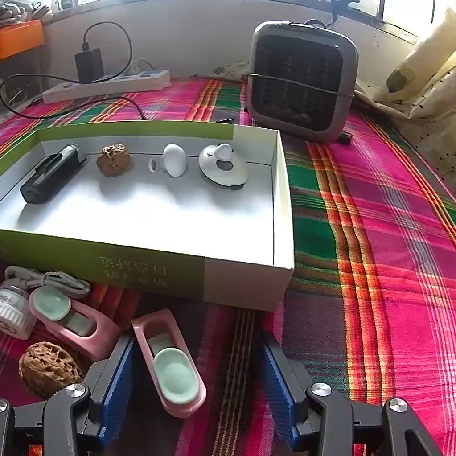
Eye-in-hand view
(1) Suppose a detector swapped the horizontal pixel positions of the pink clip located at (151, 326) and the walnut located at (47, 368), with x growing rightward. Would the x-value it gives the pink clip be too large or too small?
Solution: Too small.
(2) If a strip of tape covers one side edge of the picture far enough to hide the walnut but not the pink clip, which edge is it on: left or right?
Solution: Left.
